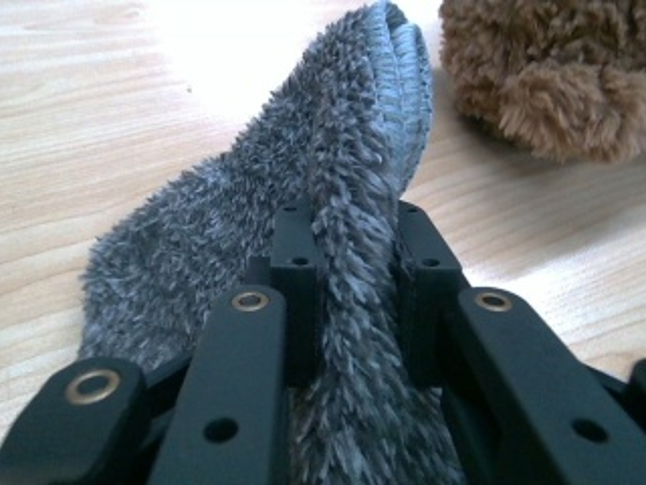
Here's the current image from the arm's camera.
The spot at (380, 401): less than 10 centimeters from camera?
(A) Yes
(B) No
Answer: (A) Yes
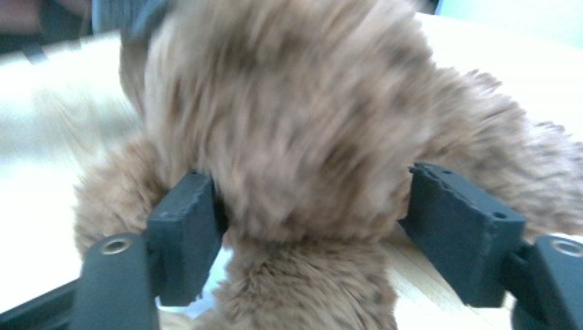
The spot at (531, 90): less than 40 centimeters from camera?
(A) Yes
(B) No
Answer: (A) Yes
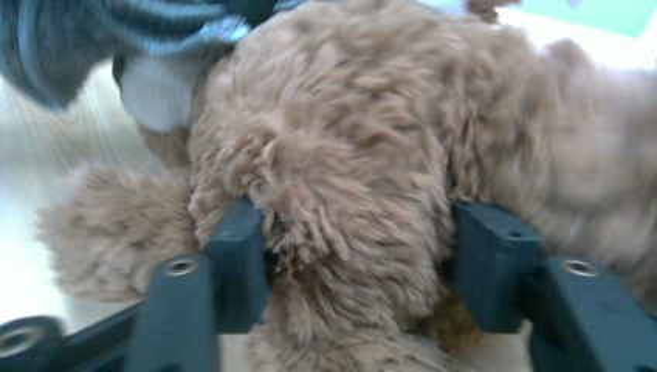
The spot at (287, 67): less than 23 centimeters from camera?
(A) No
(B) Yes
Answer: (B) Yes
